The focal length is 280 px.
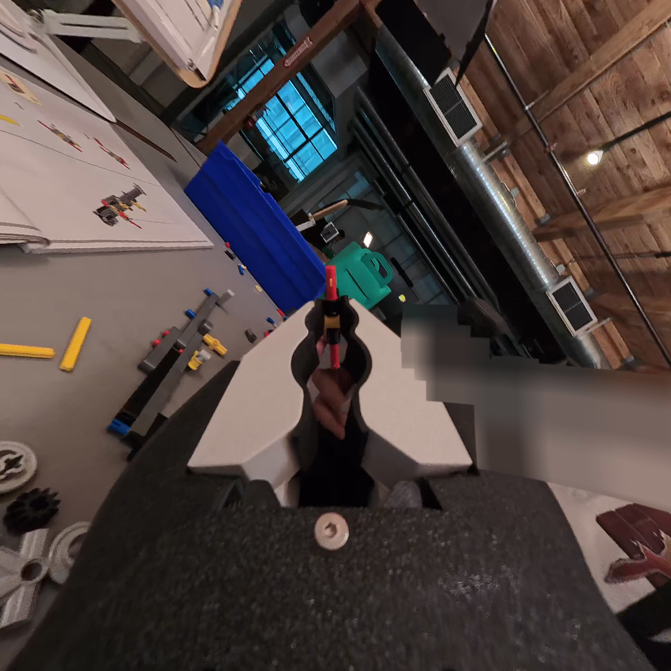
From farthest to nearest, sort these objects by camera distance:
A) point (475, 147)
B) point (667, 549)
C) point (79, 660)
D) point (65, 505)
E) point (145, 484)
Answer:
point (475, 147) → point (667, 549) → point (65, 505) → point (145, 484) → point (79, 660)

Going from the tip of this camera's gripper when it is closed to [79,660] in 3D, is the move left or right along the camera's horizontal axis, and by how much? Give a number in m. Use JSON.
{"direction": "left", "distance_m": 0.034}

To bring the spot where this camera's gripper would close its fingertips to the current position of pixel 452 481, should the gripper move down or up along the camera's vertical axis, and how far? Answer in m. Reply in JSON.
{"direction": "down", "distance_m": 0.046}

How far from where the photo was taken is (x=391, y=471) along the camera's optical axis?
0.222ft

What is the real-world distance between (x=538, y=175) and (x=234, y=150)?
4.449 metres

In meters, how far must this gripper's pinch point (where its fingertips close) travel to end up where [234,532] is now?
0.116

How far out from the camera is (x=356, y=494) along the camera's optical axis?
24.9 cm

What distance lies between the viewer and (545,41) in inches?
98.92

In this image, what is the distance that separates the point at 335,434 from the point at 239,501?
203 millimetres

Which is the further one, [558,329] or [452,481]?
[558,329]

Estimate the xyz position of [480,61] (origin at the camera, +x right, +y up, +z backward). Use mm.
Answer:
(1627, 3086, -3169)

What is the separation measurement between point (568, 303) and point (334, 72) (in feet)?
16.207

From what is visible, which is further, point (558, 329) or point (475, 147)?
point (558, 329)

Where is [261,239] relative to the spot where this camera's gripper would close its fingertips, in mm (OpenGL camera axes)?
(-126, 149, -329)

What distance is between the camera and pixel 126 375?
16.7 centimetres

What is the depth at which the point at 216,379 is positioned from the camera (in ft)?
0.291

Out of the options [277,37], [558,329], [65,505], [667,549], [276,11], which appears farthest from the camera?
[277,37]

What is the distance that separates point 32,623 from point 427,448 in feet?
0.433

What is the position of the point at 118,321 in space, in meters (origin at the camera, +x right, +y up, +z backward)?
(-0.144, 0.009, -0.187)

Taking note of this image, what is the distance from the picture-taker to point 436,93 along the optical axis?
3.004 metres

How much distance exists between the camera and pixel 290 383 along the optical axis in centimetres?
8.6

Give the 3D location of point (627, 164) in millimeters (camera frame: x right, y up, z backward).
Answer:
(2673, 1569, -2577)

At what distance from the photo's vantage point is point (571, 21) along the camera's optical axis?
2.268 metres

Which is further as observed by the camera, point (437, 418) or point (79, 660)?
point (437, 418)

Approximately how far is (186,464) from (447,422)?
6.5cm

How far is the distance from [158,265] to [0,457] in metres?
0.209

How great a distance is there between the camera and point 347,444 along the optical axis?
0.257m
